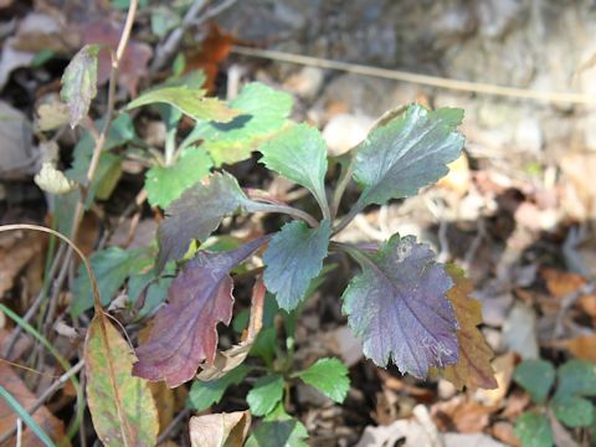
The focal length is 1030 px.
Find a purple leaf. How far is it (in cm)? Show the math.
Pixel: (191, 317)
Edges: (154, 379), (260, 237)
Apparent size = √((260 − 154)² + (379 − 237)²) = 177 px
Physical size ≈ 5.7 cm
Distance from the camera = focal length × physical size / apparent size = 1030 × 5.7 / 177 = 33.2 cm
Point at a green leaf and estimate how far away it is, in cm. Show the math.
Pixel: (200, 214)
Edges: (158, 253), (239, 185)
Apparent size = √((239 − 158)² + (253 − 185)²) = 106 px
Physical size ≈ 3.6 cm
Distance from the camera = focal length × physical size / apparent size = 1030 × 3.6 / 106 = 35.0 cm
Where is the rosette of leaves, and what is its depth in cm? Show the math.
Pixel: (304, 243)
Edges: (138, 350), (458, 154)
Apparent size = √((458 − 138)² + (350 − 154)²) = 375 px
Physical size ≈ 12.1 cm
Distance from the camera = focal length × physical size / apparent size = 1030 × 12.1 / 375 = 33.2 cm
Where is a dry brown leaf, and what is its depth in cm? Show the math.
Pixel: (468, 340)
Edges: (460, 272), (474, 389)
Apparent size = √((474 − 460)² + (389 − 272)²) = 118 px
Physical size ≈ 3.9 cm
Distance from the camera = focal length × physical size / apparent size = 1030 × 3.9 / 118 = 34.0 cm
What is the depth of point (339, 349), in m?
0.42
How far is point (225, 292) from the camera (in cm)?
33.6
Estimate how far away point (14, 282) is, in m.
0.40
